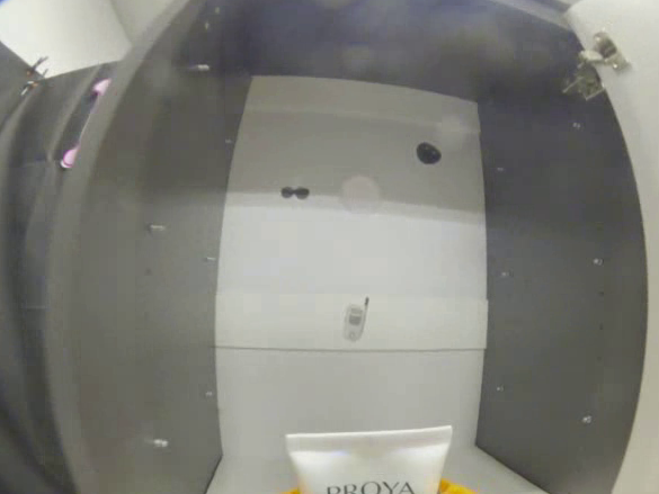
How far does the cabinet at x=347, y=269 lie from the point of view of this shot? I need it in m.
Close to 0.386 m.
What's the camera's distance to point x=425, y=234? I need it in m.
Point x=425, y=234 sits about 0.405 m away.
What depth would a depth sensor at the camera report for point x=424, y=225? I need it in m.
The depth is 0.407 m.
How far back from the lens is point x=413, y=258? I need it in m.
Around 0.396 m.
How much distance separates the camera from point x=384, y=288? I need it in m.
Looks like 0.384 m.
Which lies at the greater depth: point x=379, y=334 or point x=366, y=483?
Point x=379, y=334, I'd say.
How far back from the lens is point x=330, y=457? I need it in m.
About 0.096 m.
